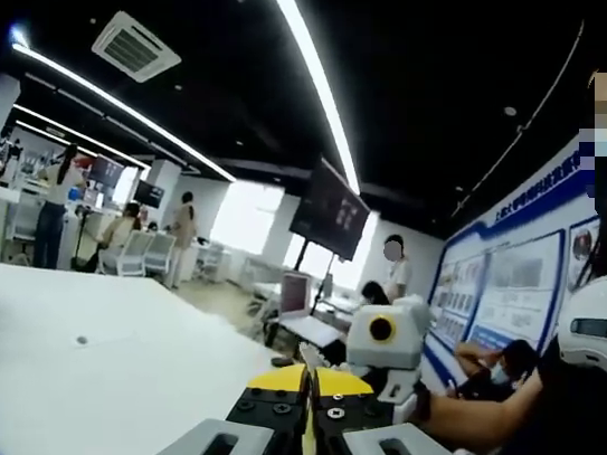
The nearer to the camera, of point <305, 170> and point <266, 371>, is point <266, 371>.
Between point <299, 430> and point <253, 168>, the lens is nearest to point <299, 430>.
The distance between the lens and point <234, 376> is 23.9 inches.
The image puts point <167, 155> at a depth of 210.7 inches.
